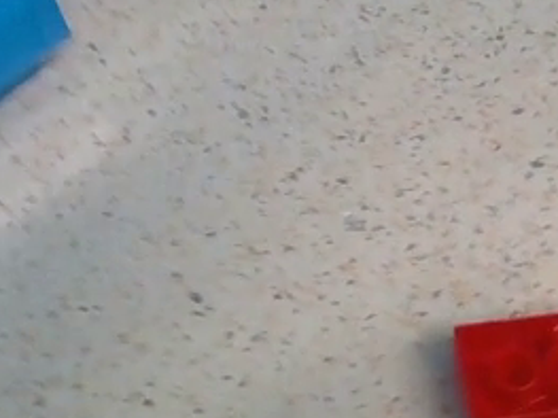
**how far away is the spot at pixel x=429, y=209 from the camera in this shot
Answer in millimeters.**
306 mm, roughly.

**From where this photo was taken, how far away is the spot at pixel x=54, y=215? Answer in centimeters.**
Somewhere near 32.4 cm.

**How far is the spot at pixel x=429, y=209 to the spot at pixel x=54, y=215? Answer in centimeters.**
About 14.5 cm apart.

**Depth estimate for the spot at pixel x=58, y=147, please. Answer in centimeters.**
Roughly 34.3 cm.

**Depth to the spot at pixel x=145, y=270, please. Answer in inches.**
Maybe 12.0 in.

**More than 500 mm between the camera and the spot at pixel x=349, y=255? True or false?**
False

